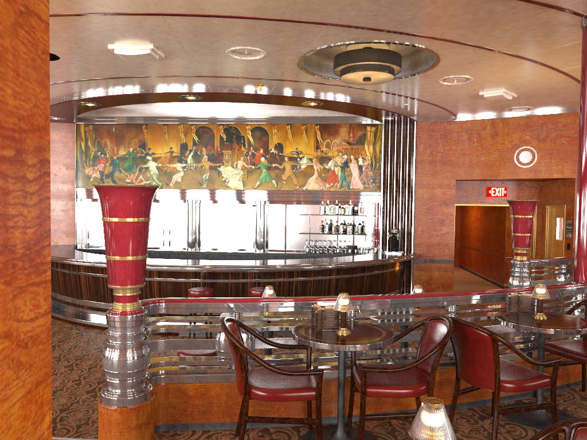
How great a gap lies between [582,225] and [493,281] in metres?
8.77

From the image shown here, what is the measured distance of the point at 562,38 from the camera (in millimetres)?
5020

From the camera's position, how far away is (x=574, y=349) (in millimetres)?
3876

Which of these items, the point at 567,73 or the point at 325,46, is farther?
the point at 567,73

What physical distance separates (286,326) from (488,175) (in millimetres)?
7068

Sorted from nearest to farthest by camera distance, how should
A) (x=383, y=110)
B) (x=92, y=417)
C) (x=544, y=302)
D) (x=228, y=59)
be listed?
(x=544, y=302)
(x=92, y=417)
(x=228, y=59)
(x=383, y=110)

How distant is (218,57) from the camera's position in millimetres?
5846

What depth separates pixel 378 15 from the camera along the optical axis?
4499mm

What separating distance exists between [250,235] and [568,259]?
5.90 meters

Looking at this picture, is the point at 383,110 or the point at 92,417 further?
the point at 383,110

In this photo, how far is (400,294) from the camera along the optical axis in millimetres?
3728

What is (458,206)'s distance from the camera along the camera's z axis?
16.4 meters

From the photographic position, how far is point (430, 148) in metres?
9.66

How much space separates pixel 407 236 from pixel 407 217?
0.35 m

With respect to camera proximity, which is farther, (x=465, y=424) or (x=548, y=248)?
(x=548, y=248)

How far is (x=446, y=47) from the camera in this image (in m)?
5.36

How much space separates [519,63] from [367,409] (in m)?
4.47

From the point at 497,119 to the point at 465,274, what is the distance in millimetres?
6460

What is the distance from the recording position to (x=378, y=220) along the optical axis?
397 inches

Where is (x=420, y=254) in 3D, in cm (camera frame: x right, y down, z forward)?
(243, 52, 973)

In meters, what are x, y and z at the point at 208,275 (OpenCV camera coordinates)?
(-1.23, 0.70, 7.41)

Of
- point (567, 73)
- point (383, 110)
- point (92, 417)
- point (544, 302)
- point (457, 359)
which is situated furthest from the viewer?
point (383, 110)

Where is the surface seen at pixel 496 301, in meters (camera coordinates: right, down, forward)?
(1.58, 0.58, 3.96)
